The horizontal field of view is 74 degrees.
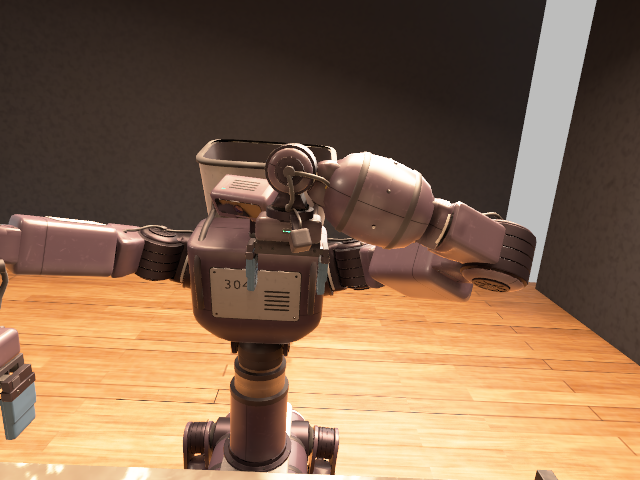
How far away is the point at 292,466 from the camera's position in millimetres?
1225

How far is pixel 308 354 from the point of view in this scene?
9.469 feet

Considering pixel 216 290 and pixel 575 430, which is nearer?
pixel 216 290

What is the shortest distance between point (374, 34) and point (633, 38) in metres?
2.624

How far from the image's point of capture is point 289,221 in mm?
598

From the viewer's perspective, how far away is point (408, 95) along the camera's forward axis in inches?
203.44

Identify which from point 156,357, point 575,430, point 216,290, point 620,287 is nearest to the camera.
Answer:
point 216,290

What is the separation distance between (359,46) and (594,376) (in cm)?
412.4

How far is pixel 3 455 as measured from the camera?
1891 millimetres

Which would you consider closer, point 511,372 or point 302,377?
point 302,377

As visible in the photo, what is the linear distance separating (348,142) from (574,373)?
3.520m

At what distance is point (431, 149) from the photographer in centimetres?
534.5

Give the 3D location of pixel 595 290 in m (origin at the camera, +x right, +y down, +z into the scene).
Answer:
(2.307, 0.423, 3.526)

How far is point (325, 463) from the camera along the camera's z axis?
1.401 meters

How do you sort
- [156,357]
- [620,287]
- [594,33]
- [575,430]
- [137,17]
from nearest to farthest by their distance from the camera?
[575,430]
[156,357]
[620,287]
[594,33]
[137,17]

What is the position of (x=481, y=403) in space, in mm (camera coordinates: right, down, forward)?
(952, 964, 2483)

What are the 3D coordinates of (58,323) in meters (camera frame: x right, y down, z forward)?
(-1.911, 0.610, 3.077)

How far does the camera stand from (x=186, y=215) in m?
5.517

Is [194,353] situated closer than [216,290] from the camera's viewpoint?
No

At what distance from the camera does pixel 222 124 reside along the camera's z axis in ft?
17.129

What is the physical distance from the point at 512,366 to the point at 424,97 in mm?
3471

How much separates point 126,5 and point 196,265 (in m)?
5.202

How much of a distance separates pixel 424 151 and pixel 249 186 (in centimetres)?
482.3
